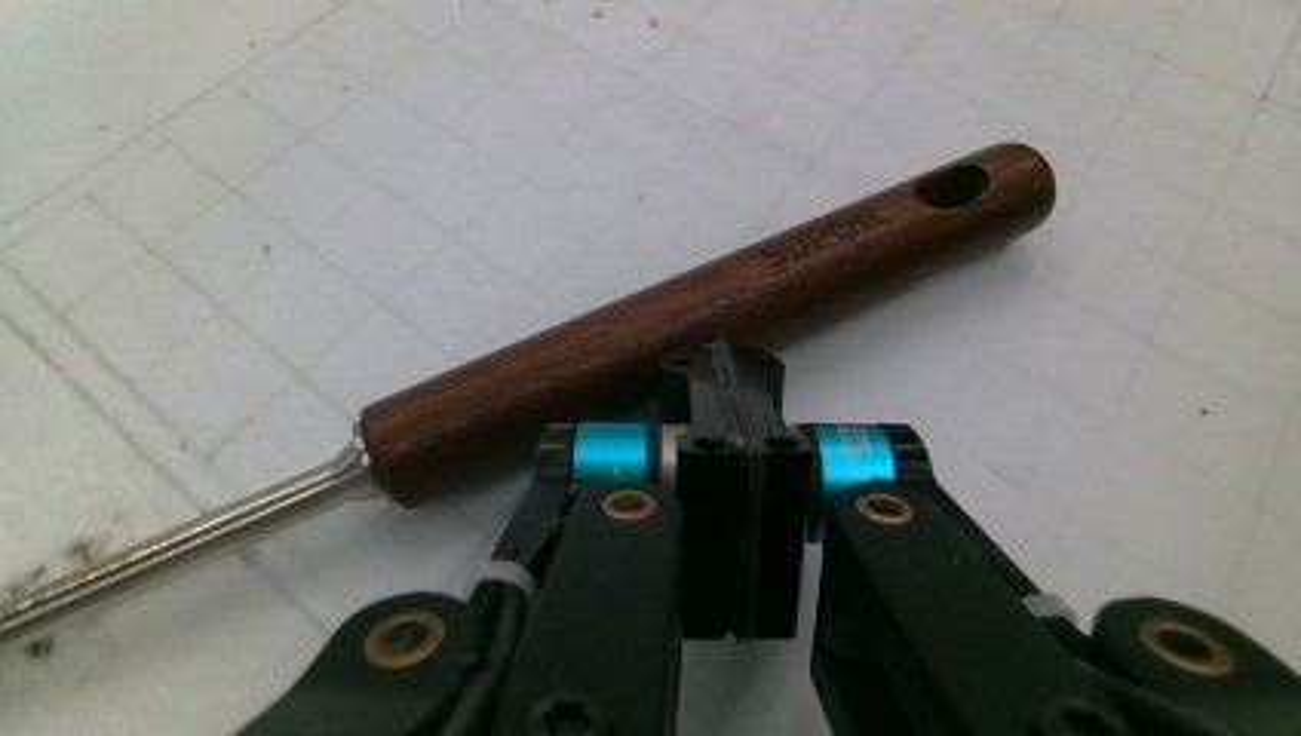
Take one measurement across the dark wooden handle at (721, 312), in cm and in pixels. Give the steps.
Physical size ≈ 12.8 cm
Endpoints: (373, 462), (1049, 172)
Size in pixels = √((1049 − 373)² + (462 − 172)²) = 736 px
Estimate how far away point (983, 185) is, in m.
0.121
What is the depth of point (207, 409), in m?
0.116
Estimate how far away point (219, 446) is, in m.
0.113
